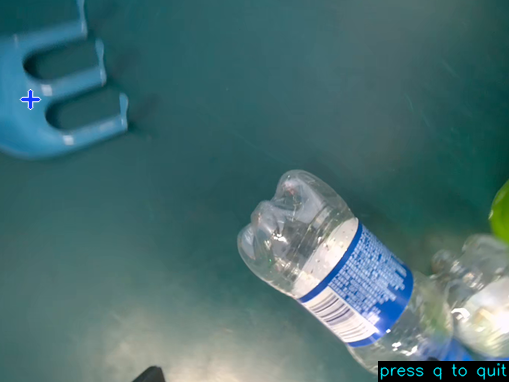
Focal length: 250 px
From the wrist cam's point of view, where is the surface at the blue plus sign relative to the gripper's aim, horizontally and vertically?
Left by 15.4 centimeters and up by 8.4 centimeters
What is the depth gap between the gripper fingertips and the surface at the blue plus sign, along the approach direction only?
Approx. 11.0 centimeters
